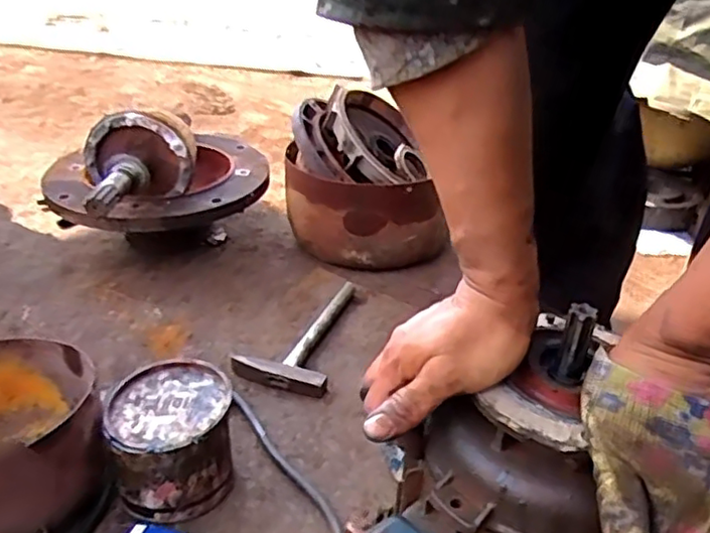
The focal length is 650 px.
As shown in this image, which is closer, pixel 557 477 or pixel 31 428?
pixel 557 477

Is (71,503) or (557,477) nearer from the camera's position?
(557,477)

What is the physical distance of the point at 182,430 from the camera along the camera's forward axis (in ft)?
2.22

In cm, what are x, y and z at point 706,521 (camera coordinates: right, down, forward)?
(19.5, 14.2, 33.8)

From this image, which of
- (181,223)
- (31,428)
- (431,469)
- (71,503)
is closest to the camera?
(431,469)

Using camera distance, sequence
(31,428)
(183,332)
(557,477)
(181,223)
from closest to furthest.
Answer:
(557,477), (31,428), (183,332), (181,223)

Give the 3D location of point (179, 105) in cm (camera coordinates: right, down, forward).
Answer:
(-46.2, -43.1, 182.3)

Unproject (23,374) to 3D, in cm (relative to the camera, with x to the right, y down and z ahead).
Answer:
(-36.7, 12.2, 77.5)

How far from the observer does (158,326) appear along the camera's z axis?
0.99 metres

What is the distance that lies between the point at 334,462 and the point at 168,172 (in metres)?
0.59

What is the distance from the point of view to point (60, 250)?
1172mm

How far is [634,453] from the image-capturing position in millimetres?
333

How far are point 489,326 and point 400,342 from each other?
6.1 cm

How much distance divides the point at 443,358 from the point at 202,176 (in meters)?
0.91

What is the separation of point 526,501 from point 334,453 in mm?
424

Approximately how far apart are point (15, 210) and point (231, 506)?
86.1 cm

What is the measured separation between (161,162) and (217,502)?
0.60 meters

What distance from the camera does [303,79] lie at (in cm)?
208.9

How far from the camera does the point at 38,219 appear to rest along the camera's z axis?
1.28 meters

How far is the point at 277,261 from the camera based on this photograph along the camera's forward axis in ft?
3.81

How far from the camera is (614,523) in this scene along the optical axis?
1.090 feet

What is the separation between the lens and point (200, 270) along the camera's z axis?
44.71 inches

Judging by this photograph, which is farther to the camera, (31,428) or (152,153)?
(152,153)
